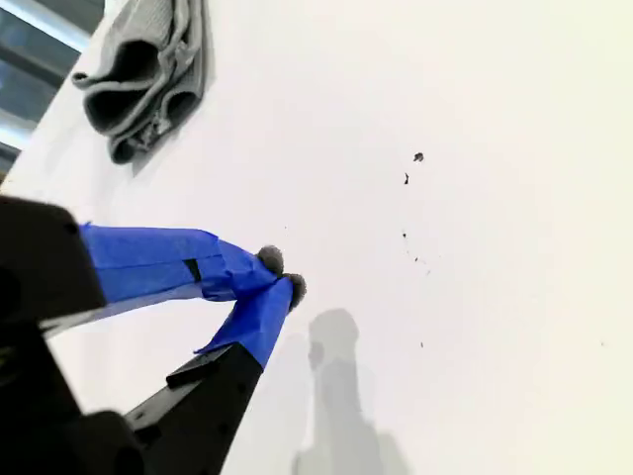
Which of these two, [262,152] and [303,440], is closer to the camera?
[303,440]

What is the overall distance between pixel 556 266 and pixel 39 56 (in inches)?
112.49

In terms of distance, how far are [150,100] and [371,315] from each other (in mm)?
260

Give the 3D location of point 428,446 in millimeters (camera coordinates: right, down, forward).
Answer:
(29, 55, 118)

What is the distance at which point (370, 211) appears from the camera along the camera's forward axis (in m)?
0.160

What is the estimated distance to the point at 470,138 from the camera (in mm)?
140

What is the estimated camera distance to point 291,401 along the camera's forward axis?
157mm

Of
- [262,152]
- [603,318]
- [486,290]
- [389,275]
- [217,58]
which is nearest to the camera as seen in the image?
[603,318]

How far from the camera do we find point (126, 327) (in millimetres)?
265

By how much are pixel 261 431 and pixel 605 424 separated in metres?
0.110

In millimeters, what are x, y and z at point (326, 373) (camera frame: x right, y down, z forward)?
(2, 46, 150)

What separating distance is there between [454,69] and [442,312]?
3.30 inches

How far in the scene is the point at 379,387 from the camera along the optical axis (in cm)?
13.4

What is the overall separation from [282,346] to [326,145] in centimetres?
8.5

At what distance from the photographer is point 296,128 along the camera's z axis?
0.211 metres

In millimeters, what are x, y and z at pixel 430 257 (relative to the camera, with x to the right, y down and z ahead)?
(34, 6, 136)

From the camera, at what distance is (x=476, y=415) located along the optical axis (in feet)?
0.369

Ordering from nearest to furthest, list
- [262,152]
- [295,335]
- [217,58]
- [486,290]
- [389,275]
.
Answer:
[486,290] < [389,275] < [295,335] < [262,152] < [217,58]

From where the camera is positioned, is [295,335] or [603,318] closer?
[603,318]

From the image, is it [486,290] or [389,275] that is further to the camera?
[389,275]

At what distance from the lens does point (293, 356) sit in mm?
163

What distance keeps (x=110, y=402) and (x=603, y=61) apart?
26.9 cm

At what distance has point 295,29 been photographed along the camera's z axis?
0.799ft
